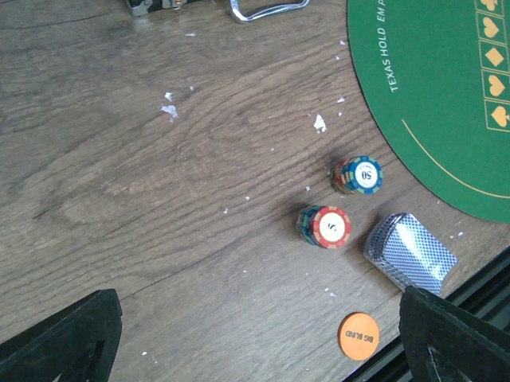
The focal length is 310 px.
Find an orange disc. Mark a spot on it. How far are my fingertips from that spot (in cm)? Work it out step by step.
Where the fingertips would meet: at (260, 307), depth: about 9.5 cm
Orange disc: at (358, 332), depth: about 33.3 cm
Forward = object depth - fingertip depth = 33.3 - 9.5 = 23.8 cm
Right of the fingertips: about 10.8 cm
Down from the fingertips: about 11.4 cm
Straight-line distance = sqrt(forward^2 + right^2 + down^2) = sqrt(23.8^2 + 10.8^2 + 11.4^2) = 28.5 cm
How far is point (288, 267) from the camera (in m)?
0.32
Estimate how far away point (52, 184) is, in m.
0.27
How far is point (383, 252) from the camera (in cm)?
31.9
